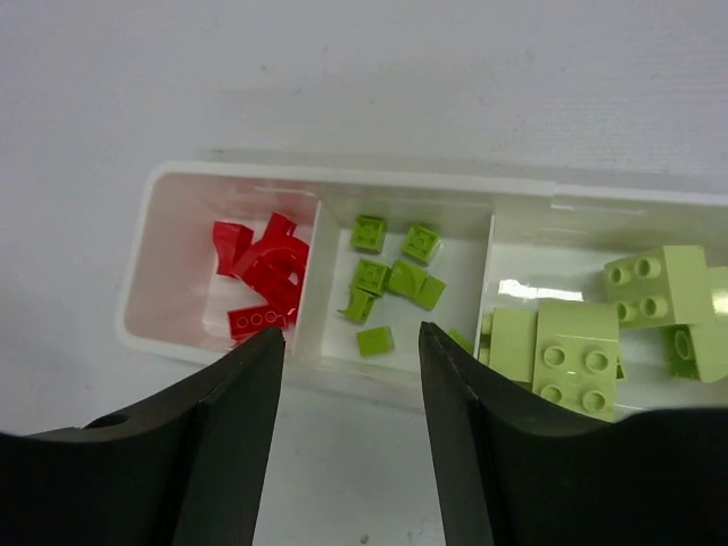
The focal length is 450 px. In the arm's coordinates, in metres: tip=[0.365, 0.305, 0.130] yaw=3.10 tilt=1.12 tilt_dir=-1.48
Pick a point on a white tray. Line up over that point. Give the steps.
White tray: pixel (341, 179)
Where the gripper would land: (404, 351)
Gap right in the image ≈ -0.016 m
Gap up in the image ≈ 0.075 m
Image right, in the arm's axes = (cos(yaw), sin(yaw)) = (cos(3.10), sin(3.10)) = (-0.999, 0.042)
Image up, in the arm's axes = (-sin(yaw), cos(yaw)) = (-0.042, -0.999)
Move = gap right × image right + gap up × image up = -0.016 × (-0.999, 0.042) + 0.075 × (-0.042, -0.999) = (0.013, -0.076) m
Target = tip + move = (0.365, 0.305) + (0.013, -0.076) = (0.378, 0.229) m
Distance to move = √(0.013² + (-0.076)²) = 0.077 m
Lined up to begin with (within 0.02 m)? 0.077 ≥ 0.02, so no
